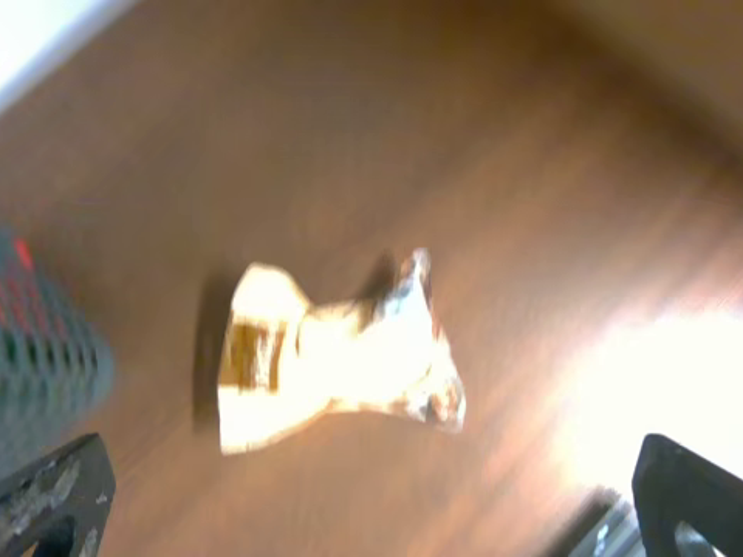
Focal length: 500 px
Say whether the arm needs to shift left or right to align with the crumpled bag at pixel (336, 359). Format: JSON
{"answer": "left"}
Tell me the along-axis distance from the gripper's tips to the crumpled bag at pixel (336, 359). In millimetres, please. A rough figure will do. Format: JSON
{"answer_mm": 309}
